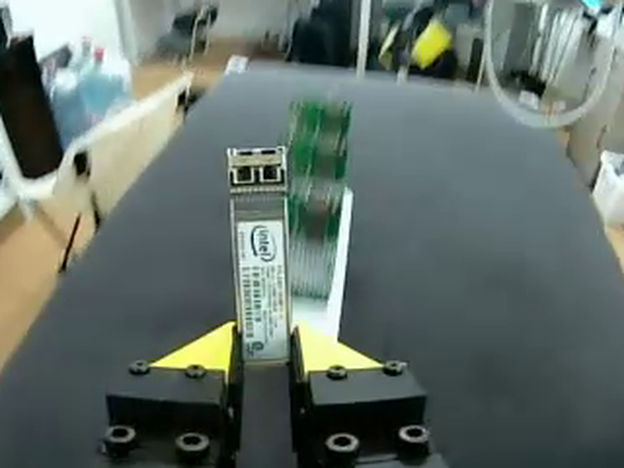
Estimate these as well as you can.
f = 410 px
Q: How far does the point at x=2, y=465 lie from the point of view of this shot? Report lengths in m. Reply in plain English.
A: The depth is 0.238 metres.
Q: distance camera the green boards located at x=318, y=166
Report lengths in m. Reply in plain English.
A: Looks like 0.363 metres.
Q: Camera distance of the module located at x=260, y=262? Report lengths in m. Reply in plain English.
A: Depth: 0.112 metres.
Q: How far is the point at x=502, y=135 located from the green boards located at x=318, y=166? Report lengths in m. Reply in plain English.
A: Roughly 0.474 metres in a straight line.
Q: Please determine how far apart the module located at x=260, y=262 and the point at x=558, y=215 are. Report lengths in m. Reply in plain English.
A: Looks like 0.553 metres.
Q: What is the depth value of the point at x=383, y=418? Report lengths in m. Reply in plain English.
A: Looks like 0.078 metres.
